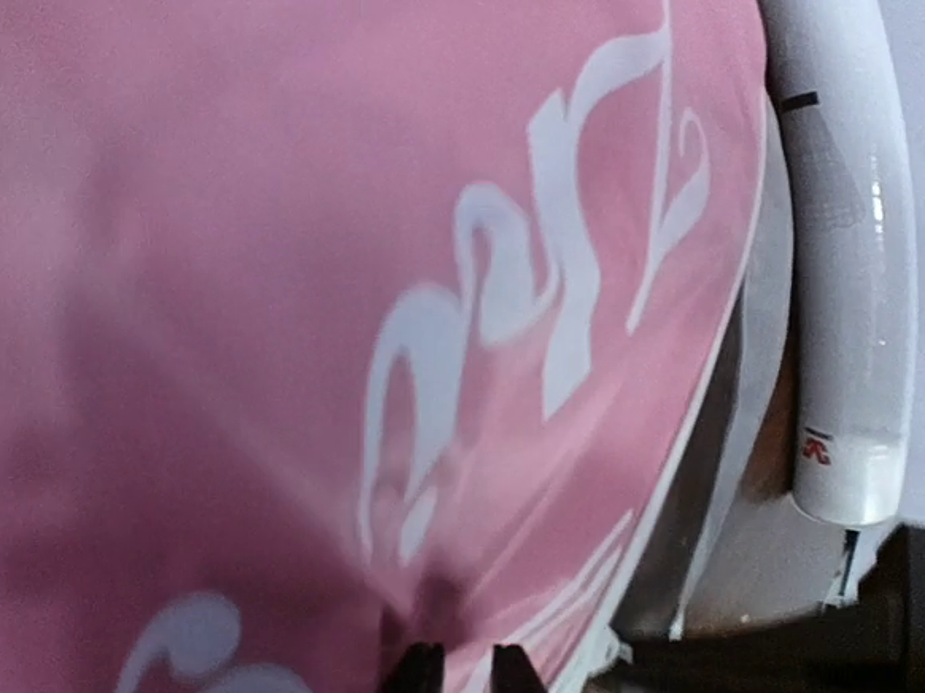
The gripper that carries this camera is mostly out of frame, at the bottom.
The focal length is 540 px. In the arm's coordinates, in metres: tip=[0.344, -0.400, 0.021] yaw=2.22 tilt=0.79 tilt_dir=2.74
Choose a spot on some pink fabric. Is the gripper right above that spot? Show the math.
Pink fabric: pixel (336, 294)
Going straight down, the gripper lands at: (445, 656)
Gap right in the image ≈ -0.026 m
Gap up in the image ≈ 0.067 m
Image right, in the arm's axes = (cos(yaw), sin(yaw)) = (cos(2.22), sin(2.22)) = (-0.605, 0.797)
Image up, in the arm's axes = (-sin(yaw), cos(yaw)) = (-0.797, -0.605)
Move = gap right × image right + gap up × image up = -0.026 × (-0.605, 0.797) + 0.067 × (-0.797, -0.605) = (-0.038, -0.061) m
New position = tip + move = (0.344, -0.400) + (-0.038, -0.061) = (0.306, -0.461) m
Length of the move = √((-0.038)² + (-0.061)²) = 0.072 m
Lined up (within 0.02 m)? 0.072 ≥ 0.02, so no
